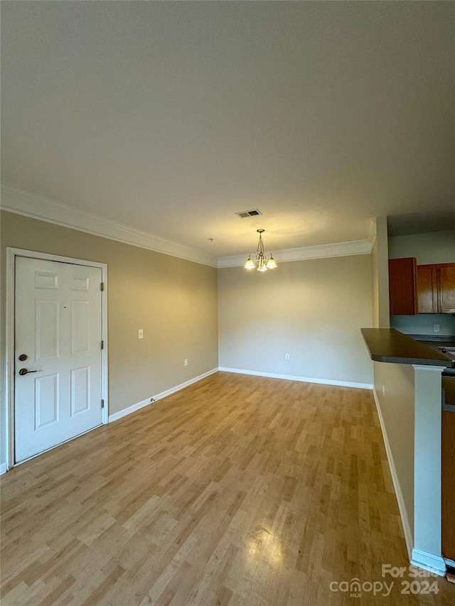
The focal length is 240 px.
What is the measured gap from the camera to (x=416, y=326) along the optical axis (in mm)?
3910

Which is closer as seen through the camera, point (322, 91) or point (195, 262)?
point (322, 91)

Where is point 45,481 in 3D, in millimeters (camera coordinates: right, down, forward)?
(-1641, 1612, 2191)

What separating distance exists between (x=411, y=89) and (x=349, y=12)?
0.61 m

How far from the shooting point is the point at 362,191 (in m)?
2.45

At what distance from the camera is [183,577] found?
1.38 metres

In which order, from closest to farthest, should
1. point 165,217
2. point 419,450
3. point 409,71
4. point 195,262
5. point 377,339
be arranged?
1. point 409,71
2. point 419,450
3. point 377,339
4. point 165,217
5. point 195,262

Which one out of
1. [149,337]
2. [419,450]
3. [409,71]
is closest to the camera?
[409,71]

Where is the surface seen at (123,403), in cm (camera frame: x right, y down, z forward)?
(-150, 145, 349)

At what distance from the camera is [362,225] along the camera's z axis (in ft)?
11.6

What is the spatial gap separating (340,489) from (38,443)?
3.00m

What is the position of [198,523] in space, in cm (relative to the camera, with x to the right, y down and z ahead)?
(-21, 158, 173)

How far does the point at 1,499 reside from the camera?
1976 millimetres

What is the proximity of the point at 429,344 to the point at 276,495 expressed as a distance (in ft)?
10.5

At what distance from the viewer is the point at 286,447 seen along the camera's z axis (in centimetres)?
268

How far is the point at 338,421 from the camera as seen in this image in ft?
10.7

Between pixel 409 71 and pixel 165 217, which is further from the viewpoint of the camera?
pixel 165 217

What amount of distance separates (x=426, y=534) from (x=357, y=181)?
261cm

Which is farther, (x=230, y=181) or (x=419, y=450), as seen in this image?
(x=230, y=181)

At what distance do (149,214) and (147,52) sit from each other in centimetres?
201

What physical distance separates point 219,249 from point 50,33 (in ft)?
13.1

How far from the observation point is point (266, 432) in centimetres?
301

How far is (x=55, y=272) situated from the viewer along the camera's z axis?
272 centimetres
